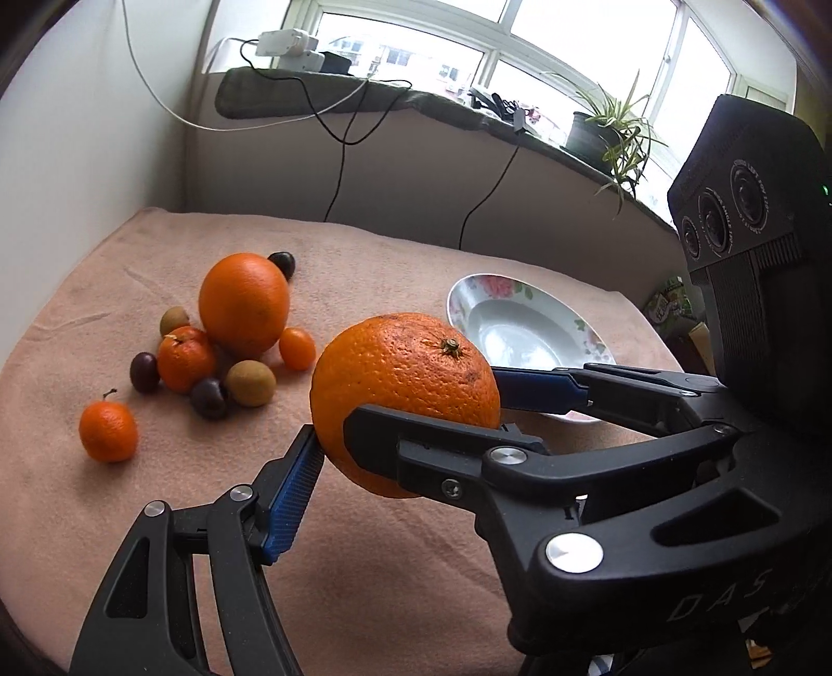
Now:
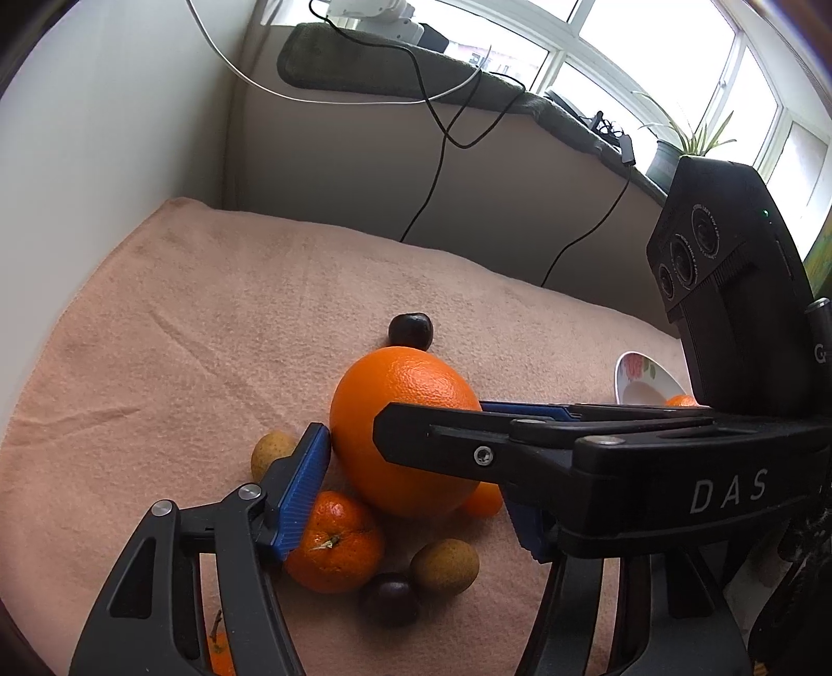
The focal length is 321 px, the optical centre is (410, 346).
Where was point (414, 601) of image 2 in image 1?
[219, 391]
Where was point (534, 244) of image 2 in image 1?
[439, 217]
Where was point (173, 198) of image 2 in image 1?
[144, 208]
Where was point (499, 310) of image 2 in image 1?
[368, 255]
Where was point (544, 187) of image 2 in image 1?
[437, 165]
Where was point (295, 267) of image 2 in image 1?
[217, 239]
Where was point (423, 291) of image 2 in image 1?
[303, 245]
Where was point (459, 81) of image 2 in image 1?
[347, 93]
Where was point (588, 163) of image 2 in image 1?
[476, 138]
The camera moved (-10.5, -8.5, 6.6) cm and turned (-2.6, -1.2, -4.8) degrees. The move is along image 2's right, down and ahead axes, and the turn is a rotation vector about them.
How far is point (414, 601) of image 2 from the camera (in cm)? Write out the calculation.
In image 1: (219, 391)
Lens distortion: too large to triangulate
Depth ~ 9.1 cm
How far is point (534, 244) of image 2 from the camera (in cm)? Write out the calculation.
In image 1: (439, 217)
Lens distortion: too large to triangulate
Depth ~ 43.3 cm
